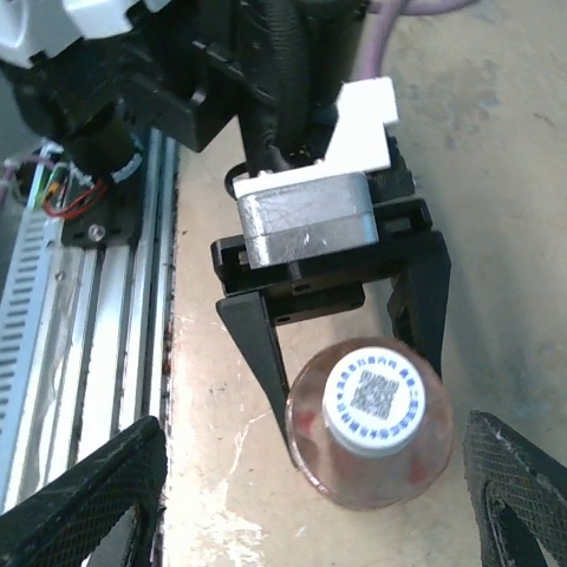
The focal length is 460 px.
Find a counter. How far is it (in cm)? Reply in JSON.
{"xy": [545, 177], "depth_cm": 42.7}
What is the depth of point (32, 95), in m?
0.339
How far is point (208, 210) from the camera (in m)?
0.434
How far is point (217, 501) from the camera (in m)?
0.313
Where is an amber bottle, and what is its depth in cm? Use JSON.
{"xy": [338, 471], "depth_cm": 16.3}
